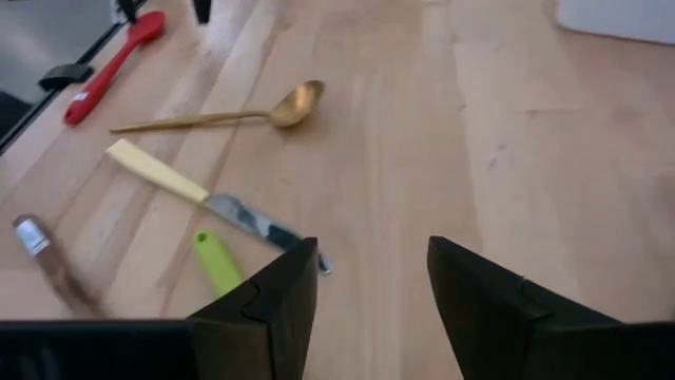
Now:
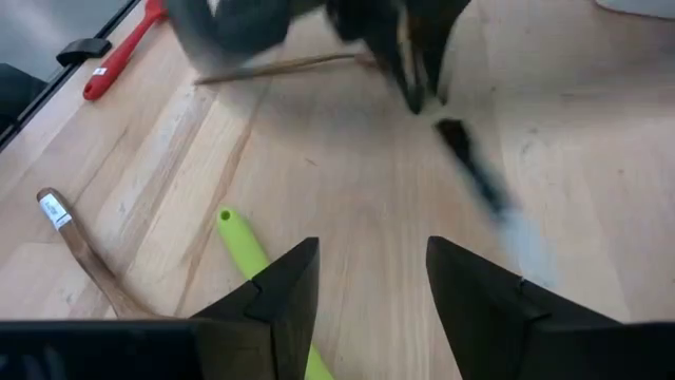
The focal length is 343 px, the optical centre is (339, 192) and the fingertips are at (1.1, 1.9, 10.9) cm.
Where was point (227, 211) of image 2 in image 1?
[203, 233]
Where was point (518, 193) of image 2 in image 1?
[485, 207]
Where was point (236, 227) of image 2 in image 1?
[213, 248]
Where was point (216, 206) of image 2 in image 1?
[193, 229]
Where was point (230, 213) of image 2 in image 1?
[206, 235]
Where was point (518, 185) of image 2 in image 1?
[485, 199]
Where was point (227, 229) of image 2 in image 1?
[204, 251]
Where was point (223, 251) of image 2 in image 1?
[200, 272]
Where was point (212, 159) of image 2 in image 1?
[190, 182]
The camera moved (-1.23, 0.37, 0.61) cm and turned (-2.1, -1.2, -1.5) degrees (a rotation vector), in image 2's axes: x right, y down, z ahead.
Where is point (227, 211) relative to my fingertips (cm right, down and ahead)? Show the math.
Same point in image 1: (203, 233)
Lens distortion: small
With the camera's turn undone = (203, 233) rotated by (2.1, 1.2, 1.5) degrees = (211, 217)
Disparity in x = 211 - 227 = -16 px
Pixels from centre = 211 - 339 = -128 px
Depth = (focal length * move right - pixels from centre * move ahead) / disparity = (343 * (-1.23) - (-128) * 0.61) / (-16) = (-421.89 - (-78.08)) / (-16) = -343.81 / (-16) = 21.5 cm
Right of the camera = (x - centre x) * depth / focal length = (227 - 339) * 21.5 / 343 = -7.0 cm
Down from the camera = (y - centre y) * depth / focal length = (211 - 192) * 21.5 / 343 = 1.2 cm
Offset = (right, down, depth) - fingertips = (-7.0, 1.2, 21.5) - (1.1, 1.9, 10.9) = (-8.1, -0.7, 10.6) cm
Between the fingers? no
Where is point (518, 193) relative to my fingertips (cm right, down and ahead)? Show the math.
Same point in image 1: (485, 207)
Lens distortion: small
With the camera's turn undone = (485, 207) rotated by (2.1, 1.2, 1.5) degrees = (493, 198)
Disparity in x = 493 - 518 = -25 px
Pixels from centre = 493 - 339 = 154 px
Depth = (focal length * move right - pixels from centre * move ahead) / disparity = (343 * (-1.23) - 154 * 0.61) / (-25) = (-421.89 - 93.94) / (-25) = -515.83 / (-25) = 20.6 cm
Right of the camera = (x - centre x) * depth / focal length = (518 - 339) * 20.6 / 343 = 10.8 cm
Down from the camera = (y - centre y) * depth / focal length = (193 - 192) * 20.6 / 343 = 0.1 cm
Offset = (right, down, depth) - fingertips = (10.8, 0.1, 20.6) - (1.1, 1.9, 10.9) = (9.7, -1.8, 9.7) cm
Between the fingers? no
